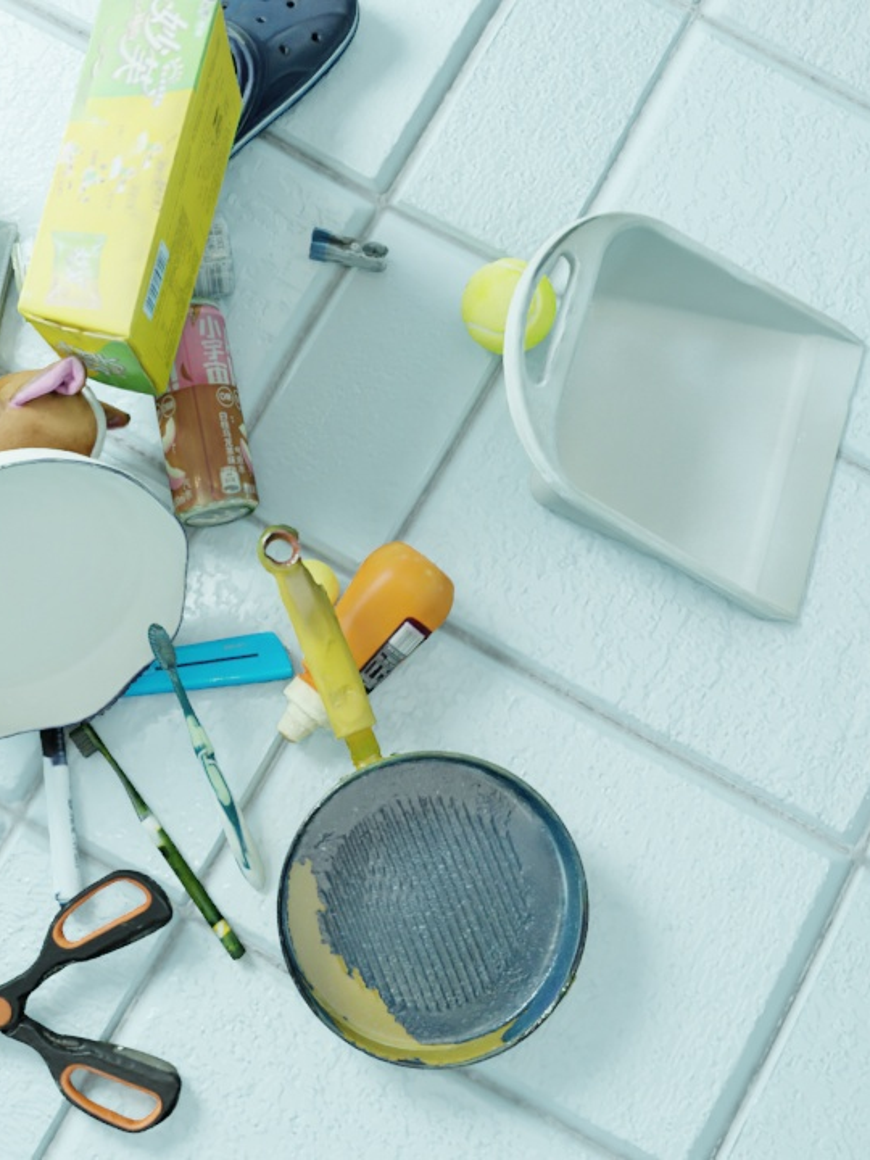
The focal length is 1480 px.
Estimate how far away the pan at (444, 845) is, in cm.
92.7
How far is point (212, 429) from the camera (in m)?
0.967
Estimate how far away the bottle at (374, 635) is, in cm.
97.3
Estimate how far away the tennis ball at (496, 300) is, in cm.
101.7
